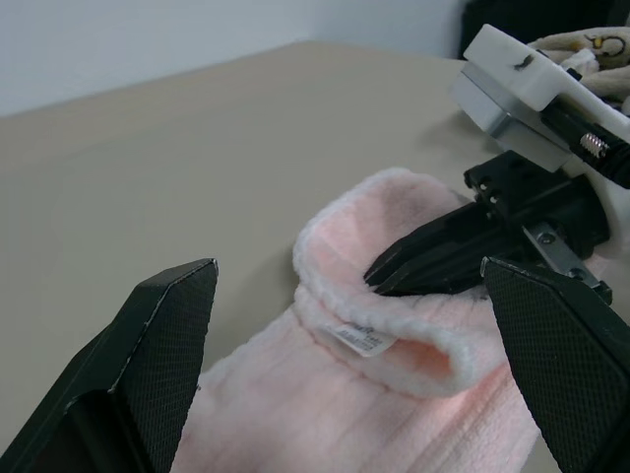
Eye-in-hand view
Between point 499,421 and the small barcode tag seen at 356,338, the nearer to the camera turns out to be point 499,421.
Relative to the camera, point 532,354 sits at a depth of eight centimetres.
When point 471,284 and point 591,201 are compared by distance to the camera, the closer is point 591,201.
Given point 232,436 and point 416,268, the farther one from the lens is point 416,268.
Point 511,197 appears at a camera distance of sixteen centimetres.
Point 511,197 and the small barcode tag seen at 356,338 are nine centimetres apart.
